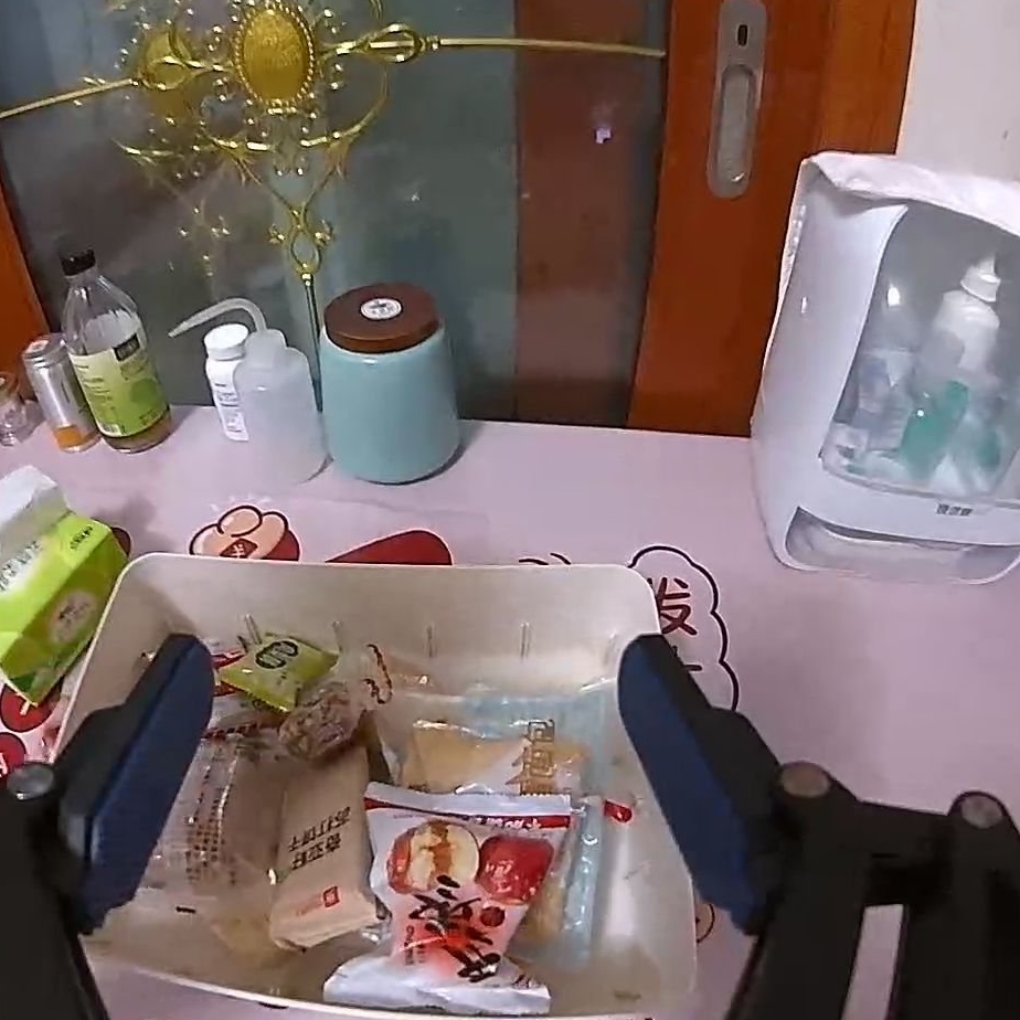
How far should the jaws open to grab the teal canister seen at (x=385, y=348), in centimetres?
9.9 cm.
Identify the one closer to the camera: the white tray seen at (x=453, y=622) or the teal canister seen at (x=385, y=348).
The white tray.
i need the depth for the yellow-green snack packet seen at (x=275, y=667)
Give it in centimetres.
37.8 cm.
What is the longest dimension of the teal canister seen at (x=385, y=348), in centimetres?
15.6 cm.
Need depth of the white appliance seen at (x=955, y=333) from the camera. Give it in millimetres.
320 mm.
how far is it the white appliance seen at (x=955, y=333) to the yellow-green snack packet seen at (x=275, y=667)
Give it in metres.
0.473 m.
